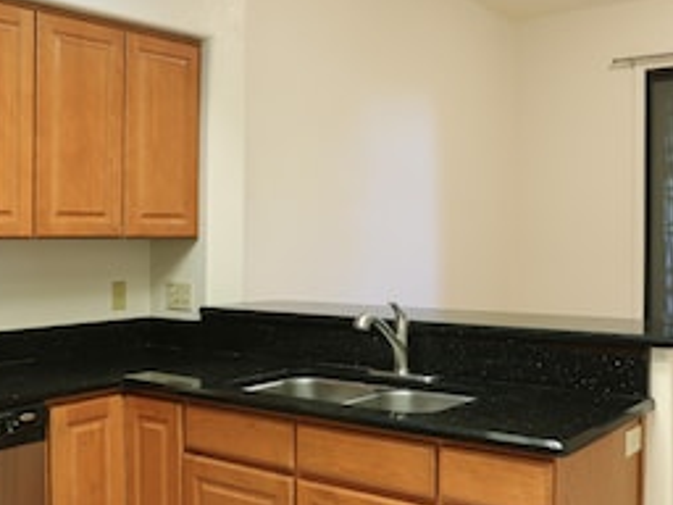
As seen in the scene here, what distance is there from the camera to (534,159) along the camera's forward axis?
5.91m

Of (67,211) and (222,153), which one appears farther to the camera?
(222,153)

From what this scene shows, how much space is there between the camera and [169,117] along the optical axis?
3.18m

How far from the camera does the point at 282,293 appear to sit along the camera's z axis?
3890 mm

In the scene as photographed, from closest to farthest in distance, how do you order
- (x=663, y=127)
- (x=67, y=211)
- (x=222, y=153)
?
(x=67, y=211), (x=222, y=153), (x=663, y=127)

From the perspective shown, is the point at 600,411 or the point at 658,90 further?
the point at 658,90

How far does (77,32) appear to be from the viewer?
2.86 metres

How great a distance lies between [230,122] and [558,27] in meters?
3.25

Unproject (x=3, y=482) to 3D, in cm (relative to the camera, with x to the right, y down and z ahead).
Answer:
(-91, 63, 231)

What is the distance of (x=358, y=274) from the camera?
440 centimetres

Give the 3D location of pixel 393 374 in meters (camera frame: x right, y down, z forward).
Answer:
(0.18, 0.39, 2.67)

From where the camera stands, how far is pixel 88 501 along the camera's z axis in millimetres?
2563

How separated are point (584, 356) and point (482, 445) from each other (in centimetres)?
60

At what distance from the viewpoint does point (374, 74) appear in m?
4.51

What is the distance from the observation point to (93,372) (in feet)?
9.15

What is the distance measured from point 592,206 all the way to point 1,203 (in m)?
4.11

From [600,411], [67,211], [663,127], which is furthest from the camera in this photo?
[663,127]

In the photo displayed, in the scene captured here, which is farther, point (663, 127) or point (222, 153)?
point (663, 127)

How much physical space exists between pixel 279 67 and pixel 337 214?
814mm

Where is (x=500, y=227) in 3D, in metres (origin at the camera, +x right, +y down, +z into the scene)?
(1.14, -0.18, 5.79)

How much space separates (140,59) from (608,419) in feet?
6.76

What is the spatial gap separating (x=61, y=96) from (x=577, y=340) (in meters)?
1.85

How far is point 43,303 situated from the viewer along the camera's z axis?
3.14 meters
